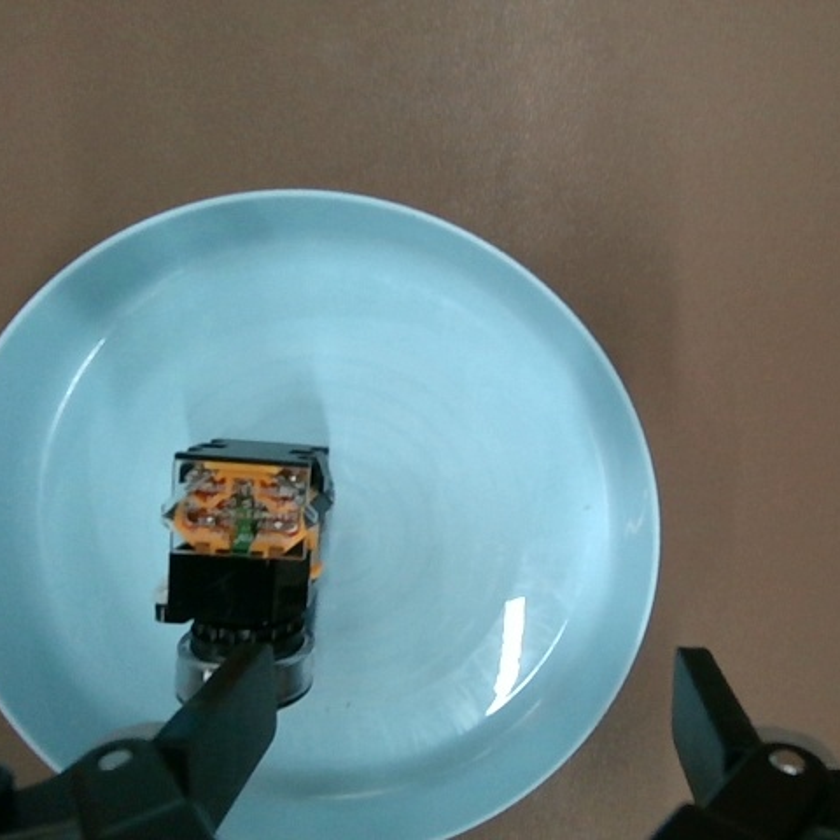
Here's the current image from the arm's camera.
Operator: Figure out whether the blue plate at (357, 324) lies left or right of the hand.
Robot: With the gripper as reference, the blue plate at (357, 324) sits to the left.
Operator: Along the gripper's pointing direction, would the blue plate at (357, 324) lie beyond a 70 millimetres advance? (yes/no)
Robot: no
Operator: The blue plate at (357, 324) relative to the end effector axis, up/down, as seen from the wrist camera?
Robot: In the wrist view, the vertical jog that puts the tool tip in line with the blue plate at (357, 324) is 88 millimetres up.
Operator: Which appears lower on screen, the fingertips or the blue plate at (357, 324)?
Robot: The fingertips are lower in the image.
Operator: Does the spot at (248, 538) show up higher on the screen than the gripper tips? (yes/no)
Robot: Yes.
